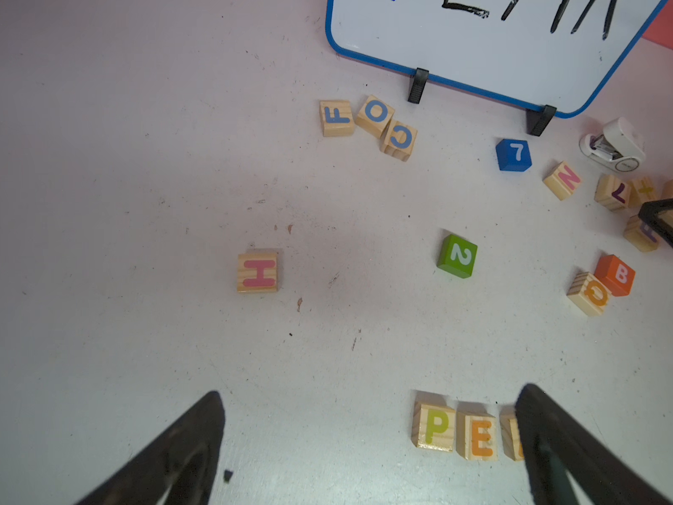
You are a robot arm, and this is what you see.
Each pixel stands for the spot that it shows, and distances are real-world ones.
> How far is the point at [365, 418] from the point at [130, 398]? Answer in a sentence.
distance from the point at [365, 418] to the point at [130, 398] is roughly 17.4 cm
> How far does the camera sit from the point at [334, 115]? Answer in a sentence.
The z-distance from the camera to the point at [334, 115] is 27.5 cm.
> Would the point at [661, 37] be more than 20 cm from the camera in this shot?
Yes
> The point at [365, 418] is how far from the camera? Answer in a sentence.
The distance from the camera to the point at [365, 418] is 22.9 cm.
